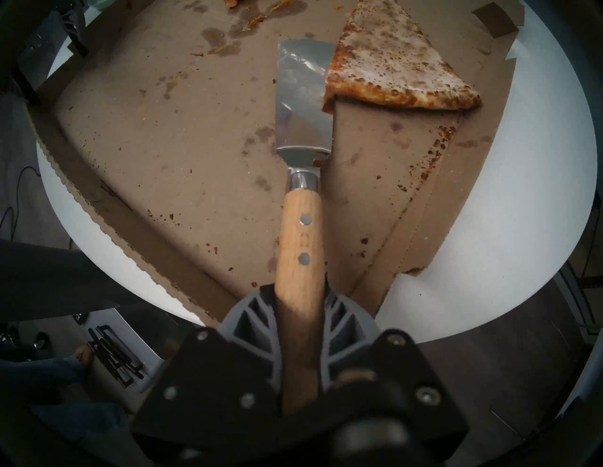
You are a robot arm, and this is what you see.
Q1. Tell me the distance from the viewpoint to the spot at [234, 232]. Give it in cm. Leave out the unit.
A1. 17.1

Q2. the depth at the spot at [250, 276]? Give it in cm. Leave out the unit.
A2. 16.5

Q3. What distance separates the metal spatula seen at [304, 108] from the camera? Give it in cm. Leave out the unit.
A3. 16.6

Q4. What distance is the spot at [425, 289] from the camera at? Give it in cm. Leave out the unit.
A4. 16.1

